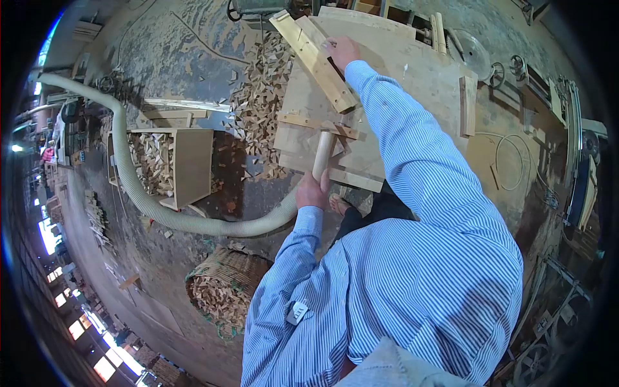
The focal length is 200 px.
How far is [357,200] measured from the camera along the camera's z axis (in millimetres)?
1464

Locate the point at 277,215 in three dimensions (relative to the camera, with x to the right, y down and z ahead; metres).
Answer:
(-0.262, 0.159, 1.546)

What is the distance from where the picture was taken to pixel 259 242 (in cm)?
170.7

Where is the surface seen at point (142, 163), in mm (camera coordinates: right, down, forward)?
(-1332, -246, 1143)

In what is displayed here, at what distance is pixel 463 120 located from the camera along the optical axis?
0.470 m

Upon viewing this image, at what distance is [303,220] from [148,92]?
2516 mm

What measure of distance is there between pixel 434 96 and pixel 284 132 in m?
0.487

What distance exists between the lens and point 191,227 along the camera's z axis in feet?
5.868

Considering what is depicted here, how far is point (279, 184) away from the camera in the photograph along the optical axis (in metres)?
1.538

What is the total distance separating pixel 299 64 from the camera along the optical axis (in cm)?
52.0

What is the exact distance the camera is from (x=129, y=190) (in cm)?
97.9

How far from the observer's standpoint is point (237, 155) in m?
1.494

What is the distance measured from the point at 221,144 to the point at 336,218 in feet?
3.610

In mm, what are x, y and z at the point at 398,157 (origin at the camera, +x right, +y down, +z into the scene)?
(149, -65, 312)

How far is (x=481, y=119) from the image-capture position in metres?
1.131
